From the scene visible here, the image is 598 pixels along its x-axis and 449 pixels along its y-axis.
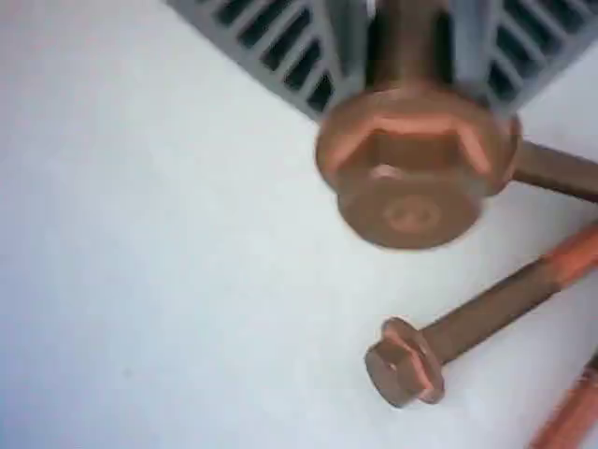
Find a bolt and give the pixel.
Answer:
(411, 167)

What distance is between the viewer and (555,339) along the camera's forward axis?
20.1cm

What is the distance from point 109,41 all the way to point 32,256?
0.13 meters

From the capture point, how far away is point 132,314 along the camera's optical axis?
24.4cm

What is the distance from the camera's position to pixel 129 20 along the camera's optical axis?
8.12 inches

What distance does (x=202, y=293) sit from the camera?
233mm

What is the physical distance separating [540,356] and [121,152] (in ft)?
0.76

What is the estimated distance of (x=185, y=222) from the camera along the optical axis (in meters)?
0.23

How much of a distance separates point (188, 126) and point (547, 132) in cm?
16.5

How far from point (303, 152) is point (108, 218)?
0.373ft

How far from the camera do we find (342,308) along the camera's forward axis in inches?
8.68

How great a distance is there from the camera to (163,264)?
0.768 feet

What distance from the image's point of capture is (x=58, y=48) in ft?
0.71

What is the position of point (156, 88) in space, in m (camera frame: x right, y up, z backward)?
(-0.066, 0.065, -0.212)

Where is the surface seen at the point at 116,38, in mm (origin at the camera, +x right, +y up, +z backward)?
(-85, 88, -210)
